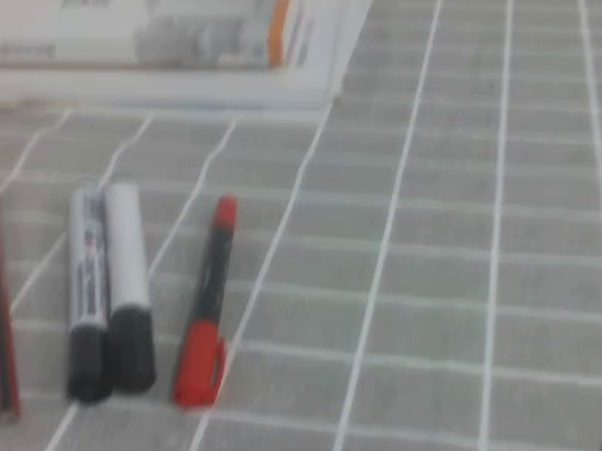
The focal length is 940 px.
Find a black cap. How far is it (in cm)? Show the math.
Location: (131, 341)
Endpoints: (108, 349), (153, 349)
Span in pixels = 153 - 108 = 45 px
Actual span: about 1.7 cm
Distance from the camera = focal length * actual span / span in pixels = 940 * 1.7 / 45 = 35.5 cm
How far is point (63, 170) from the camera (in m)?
0.48
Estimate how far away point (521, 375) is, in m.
0.34
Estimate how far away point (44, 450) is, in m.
0.32
